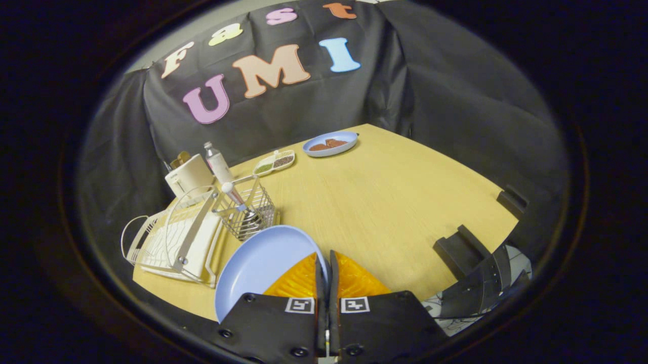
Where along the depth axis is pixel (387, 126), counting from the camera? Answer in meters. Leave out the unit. 0.798
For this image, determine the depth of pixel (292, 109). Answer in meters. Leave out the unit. 0.734
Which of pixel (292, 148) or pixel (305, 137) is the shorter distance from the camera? pixel (292, 148)
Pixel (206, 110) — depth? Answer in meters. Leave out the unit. 0.632
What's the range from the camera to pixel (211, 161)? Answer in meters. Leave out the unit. 0.473
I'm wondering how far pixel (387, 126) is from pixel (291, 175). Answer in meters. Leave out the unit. 0.635
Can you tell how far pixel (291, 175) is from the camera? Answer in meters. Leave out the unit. 0.479
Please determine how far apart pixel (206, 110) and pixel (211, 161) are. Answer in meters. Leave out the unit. 0.492
